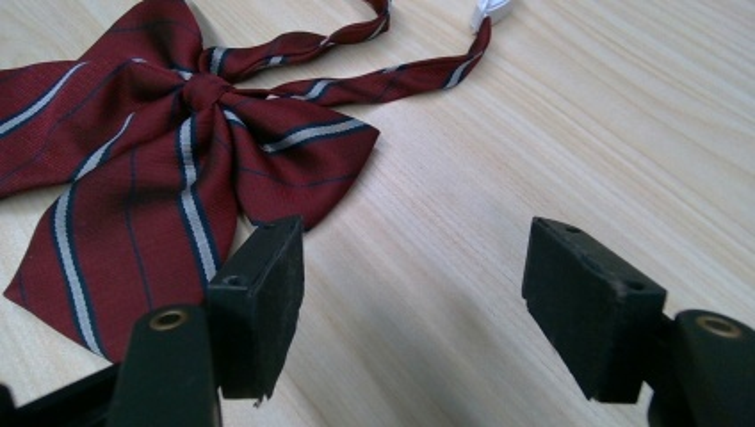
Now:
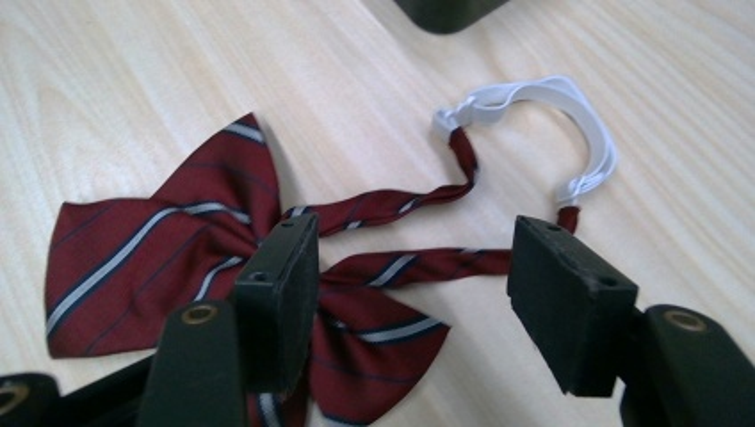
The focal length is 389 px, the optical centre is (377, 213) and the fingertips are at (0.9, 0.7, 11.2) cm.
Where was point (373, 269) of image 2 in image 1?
[297, 91]
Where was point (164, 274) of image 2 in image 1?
[81, 110]
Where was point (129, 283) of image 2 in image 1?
[42, 127]
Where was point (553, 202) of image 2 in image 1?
[469, 34]
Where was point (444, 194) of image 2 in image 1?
[355, 31]
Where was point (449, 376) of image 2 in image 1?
[388, 184]
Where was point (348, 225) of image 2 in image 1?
[270, 59]
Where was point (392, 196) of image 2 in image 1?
[307, 37]
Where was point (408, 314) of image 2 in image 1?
[332, 115]
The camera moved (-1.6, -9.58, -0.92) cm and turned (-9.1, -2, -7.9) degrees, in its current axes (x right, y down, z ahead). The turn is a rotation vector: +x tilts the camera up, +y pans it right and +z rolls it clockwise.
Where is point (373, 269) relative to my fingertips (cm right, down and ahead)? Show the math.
Match in image 1: (297, 91)
Lens distortion: small
Corrected for the turn = (297, 91) rotated by (9.1, 2, 7.9) degrees = (329, 10)
Shift in y = 10 − 269 = -259 px
Pixels from centre = 10 − 213 = -203 px
Depth = (focal length × move down − pixels from centre × move ahead) ÷ shift = (389 × (-9.58) − (-203) × (-0.92)) ÷ (-259) = (-3726.62 − 186.76) ÷ (-259) = -3913.38 ÷ (-259) = 15.1 cm
Right of the camera = (x − centre x) × depth ÷ focal length = (373 − 377) × 15.1 ÷ 389 = -0.2 cm
Down from the camera = (y − centre y) × depth ÷ focal length = (269 − 213) × 15.1 ÷ 389 = 2.2 cm
From the fingertips = (right, down, depth) − fingertips = (-0.2, 2.2, 15.1) − (0.9, 0.7, 11.2) = (-1.1, 1.5, 3.9) cm
Would the fingertips close on that exact spot? no
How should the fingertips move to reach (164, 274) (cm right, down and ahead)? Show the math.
Match in image 1: (81, 110)
Lens distortion: small
Corrected for the turn = (81, 110) rotated by (9.1, 2, 7.9) degrees = (105, 3)
Shift in y = 3 − 274 = -271 px
Pixels from centre = 3 − 213 = -210 px
Depth = (focal length × move down − pixels from centre × move ahead) ÷ shift = (389 × (-9.58) − (-210) × (-0.92)) ÷ (-271) = (-3726.62 − 193.2) ÷ (-271) = -3919.82 ÷ (-271) = 14.5 cm
Right of the camera = (x − centre x) × depth ÷ focal length = (164 − 377) × 14.5 ÷ 389 = -7.9 cm
Down from the camera = (y − centre y) × depth ÷ focal length = (274 − 213) × 14.5 ÷ 389 = 2.3 cm
From the fingertips = (right, down, depth) − fingertips = (-7.9, 2.3, 14.5) − (0.9, 0.7, 11.2) = (-8.8, 1.6, 3.3) cm
Would the fingertips close on that exact spot? no
